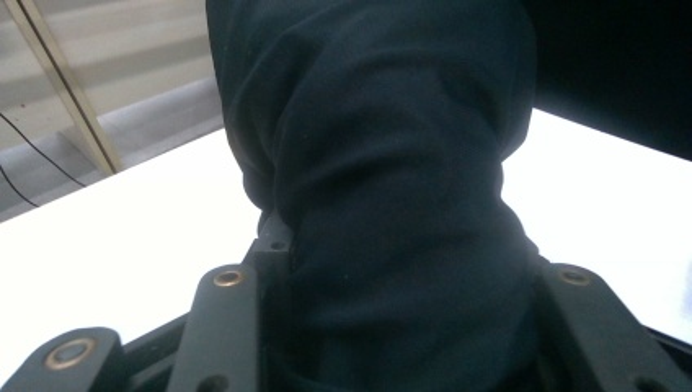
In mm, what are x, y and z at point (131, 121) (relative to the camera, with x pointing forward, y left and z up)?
(1378, 842, 292)

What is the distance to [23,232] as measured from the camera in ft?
1.042

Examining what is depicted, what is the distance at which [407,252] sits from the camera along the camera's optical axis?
6.9 cm

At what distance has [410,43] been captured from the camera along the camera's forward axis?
0.252 ft

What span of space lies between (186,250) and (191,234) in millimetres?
18

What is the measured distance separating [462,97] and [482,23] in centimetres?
1.9

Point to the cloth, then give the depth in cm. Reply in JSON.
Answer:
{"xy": [384, 147], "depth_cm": 7.2}

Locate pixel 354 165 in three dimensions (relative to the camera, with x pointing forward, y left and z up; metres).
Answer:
(0.073, -0.002, 0.006)

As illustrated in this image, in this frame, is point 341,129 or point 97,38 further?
point 97,38

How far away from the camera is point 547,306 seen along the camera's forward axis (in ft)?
0.221

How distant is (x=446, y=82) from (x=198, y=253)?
0.844ft

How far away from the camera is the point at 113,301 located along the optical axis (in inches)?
9.79

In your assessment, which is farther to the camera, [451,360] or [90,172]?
[90,172]

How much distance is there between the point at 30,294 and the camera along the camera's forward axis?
251 mm

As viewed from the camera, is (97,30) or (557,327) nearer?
(557,327)

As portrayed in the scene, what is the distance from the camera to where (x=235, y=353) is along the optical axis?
54mm

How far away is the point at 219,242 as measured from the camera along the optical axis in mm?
290

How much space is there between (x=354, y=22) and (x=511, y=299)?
6.8 cm
